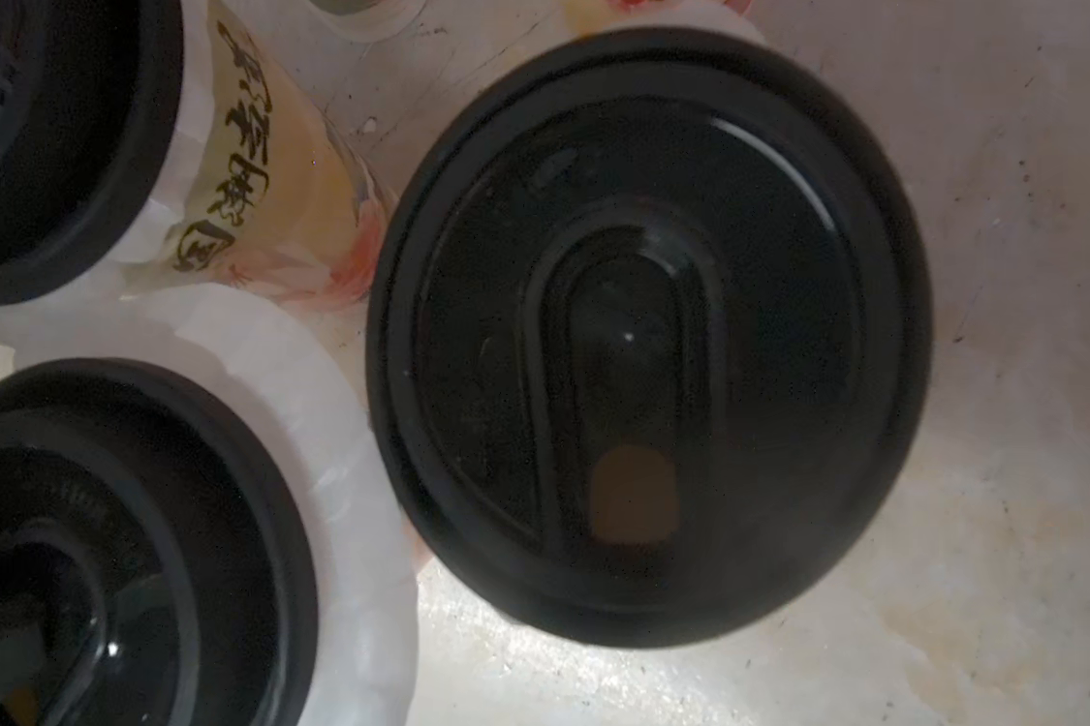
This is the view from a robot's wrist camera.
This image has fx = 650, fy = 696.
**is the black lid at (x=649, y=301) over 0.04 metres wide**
Yes.

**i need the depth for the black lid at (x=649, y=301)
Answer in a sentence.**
The depth at the black lid at (x=649, y=301) is 0.095 metres.

